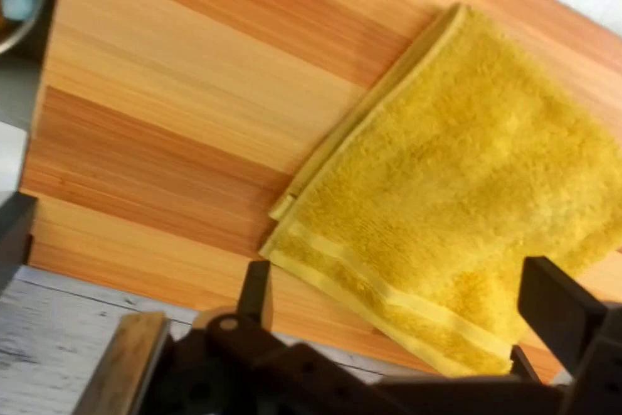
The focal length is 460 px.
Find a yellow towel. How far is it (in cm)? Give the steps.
Location: (473, 181)
Opposite edges: (363, 318), (568, 95)
Apparent span = sqrt((568 - 363)^2 + (318 - 95)^2) = 303 px
Actual span: about 17.3 cm
Depth = focal length * actual span / apparent span = 460 * 17.3 / 303 = 26.3 cm
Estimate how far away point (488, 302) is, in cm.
30.3
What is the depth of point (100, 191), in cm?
24.8
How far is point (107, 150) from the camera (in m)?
0.238
